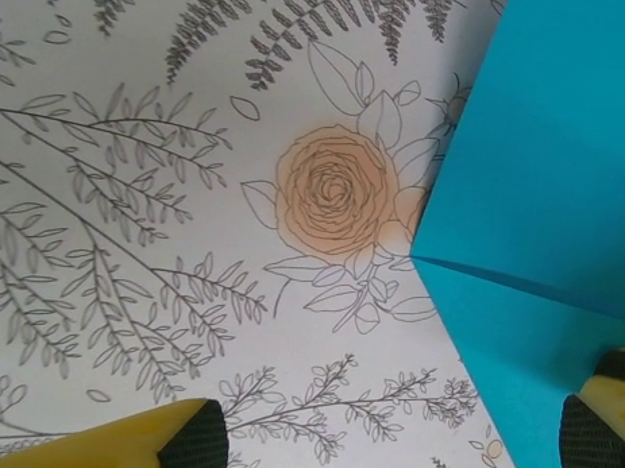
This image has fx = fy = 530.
sensor-to-part-folded teal paper sheet seen at x=562, y=220 distance	17.8 centimeters
straight-line distance the part-folded teal paper sheet seen at x=562, y=220 to the peach rose seen at x=338, y=180	7.7 centimeters
the peach rose seen at x=338, y=180 real width	3.8 centimeters
